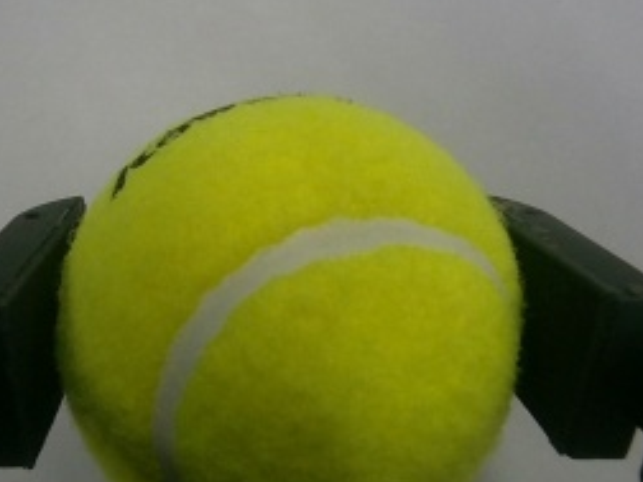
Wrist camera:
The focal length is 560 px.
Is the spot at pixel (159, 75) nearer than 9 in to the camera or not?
yes

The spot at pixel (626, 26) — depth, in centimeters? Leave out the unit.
15.8

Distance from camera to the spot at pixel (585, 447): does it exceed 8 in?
no

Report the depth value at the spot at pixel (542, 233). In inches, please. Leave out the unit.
3.6

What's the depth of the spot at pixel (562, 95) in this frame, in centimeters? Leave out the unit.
15.0

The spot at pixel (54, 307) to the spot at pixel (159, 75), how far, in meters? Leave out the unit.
0.085

